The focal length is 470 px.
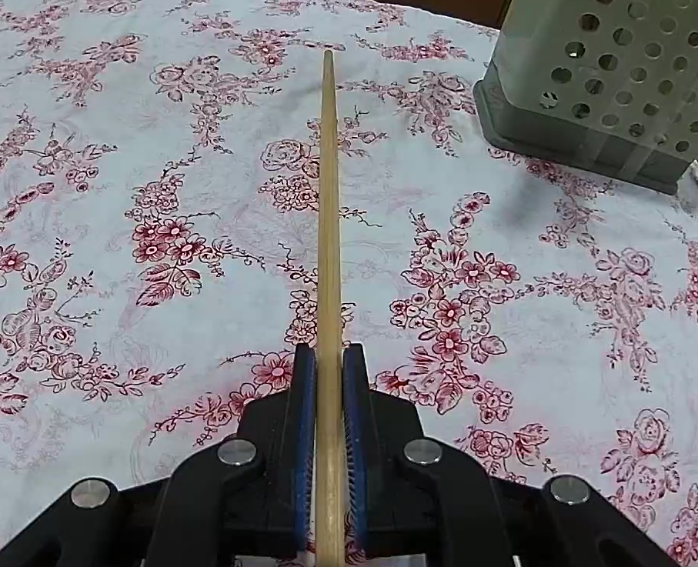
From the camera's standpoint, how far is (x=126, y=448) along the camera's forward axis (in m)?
0.11

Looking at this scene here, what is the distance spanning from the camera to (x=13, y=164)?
0.15 metres

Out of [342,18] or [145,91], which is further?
[342,18]

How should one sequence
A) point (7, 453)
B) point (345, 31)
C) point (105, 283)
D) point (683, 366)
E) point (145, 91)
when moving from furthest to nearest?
point (345, 31) > point (145, 91) > point (683, 366) > point (105, 283) > point (7, 453)

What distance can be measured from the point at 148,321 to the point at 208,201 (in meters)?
0.05

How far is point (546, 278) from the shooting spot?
17.0 cm

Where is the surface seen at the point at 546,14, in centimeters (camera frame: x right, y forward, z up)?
(8.2, 15.8, 10.7)

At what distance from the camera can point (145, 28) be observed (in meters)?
0.22

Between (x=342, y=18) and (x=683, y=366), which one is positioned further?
(x=342, y=18)

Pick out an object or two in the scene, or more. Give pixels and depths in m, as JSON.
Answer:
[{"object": "perforated utensil holder", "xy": [630, 65], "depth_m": 0.168}]

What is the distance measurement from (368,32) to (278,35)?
0.06 m

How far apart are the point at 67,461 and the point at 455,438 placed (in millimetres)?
107

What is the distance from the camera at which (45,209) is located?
145 mm

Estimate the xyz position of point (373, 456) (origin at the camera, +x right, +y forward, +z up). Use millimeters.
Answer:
(5, 80, -31)

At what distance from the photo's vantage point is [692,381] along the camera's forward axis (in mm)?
153

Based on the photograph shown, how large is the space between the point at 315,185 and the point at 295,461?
0.12 metres

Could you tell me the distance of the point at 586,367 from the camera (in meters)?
0.15

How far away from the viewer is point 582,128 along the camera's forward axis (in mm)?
200
